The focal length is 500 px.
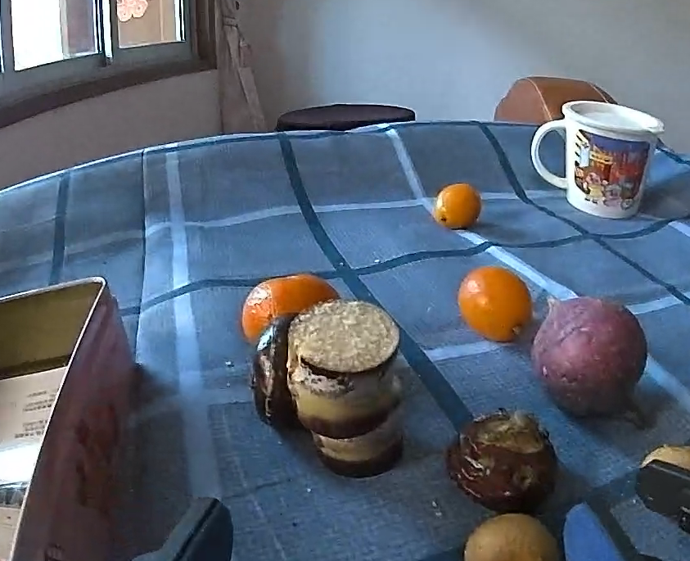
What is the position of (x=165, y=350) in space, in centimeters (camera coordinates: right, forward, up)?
(-9.3, 24.6, -3.3)

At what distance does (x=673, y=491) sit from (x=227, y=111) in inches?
101.54

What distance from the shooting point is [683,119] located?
2.101 m

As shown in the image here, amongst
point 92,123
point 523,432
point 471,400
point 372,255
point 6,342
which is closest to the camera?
point 523,432

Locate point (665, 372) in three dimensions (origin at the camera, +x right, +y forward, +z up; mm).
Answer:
(152, 202, -39)

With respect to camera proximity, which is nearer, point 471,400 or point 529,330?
point 471,400

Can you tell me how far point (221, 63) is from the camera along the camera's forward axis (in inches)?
90.61

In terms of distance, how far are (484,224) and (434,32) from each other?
227.0 centimetres

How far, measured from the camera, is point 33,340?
229 millimetres

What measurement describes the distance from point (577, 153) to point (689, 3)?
2430mm

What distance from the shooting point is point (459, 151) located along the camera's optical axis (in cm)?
47.5

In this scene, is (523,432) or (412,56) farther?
(412,56)

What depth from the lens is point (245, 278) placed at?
31.1 cm

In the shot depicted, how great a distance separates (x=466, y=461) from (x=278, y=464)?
0.069m

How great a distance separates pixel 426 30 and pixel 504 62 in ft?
1.355

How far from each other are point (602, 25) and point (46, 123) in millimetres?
2382

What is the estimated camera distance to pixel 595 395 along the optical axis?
169 mm

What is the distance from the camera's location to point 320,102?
2589mm

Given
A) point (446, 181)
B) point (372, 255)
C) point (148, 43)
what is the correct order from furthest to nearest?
point (148, 43) > point (446, 181) > point (372, 255)

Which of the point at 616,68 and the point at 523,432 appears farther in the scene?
the point at 616,68

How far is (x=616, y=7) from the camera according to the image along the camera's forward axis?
1.961 metres

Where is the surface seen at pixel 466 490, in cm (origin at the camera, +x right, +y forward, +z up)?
(3.9, 15.1, -6.9)

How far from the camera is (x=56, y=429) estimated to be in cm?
13.3
